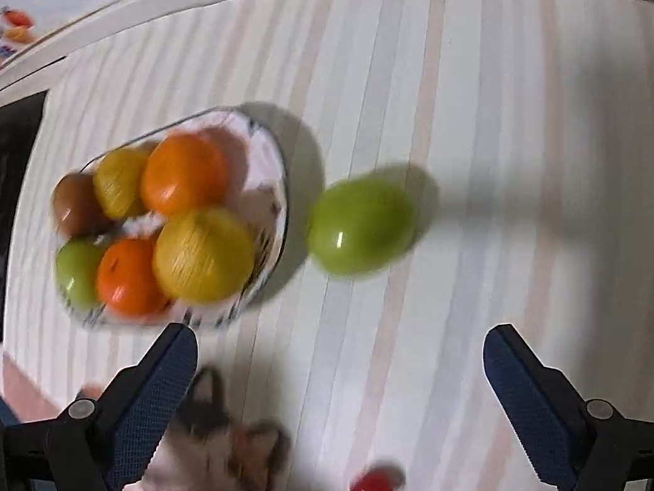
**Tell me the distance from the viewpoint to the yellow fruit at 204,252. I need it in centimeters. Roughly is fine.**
About 21 centimeters.

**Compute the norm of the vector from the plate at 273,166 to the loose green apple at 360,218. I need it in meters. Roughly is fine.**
About 0.08 meters.

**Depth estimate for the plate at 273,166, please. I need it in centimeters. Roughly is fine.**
About 25 centimeters.

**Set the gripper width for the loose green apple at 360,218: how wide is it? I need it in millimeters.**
About 61 millimeters.

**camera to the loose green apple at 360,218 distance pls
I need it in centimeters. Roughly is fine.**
About 19 centimeters.

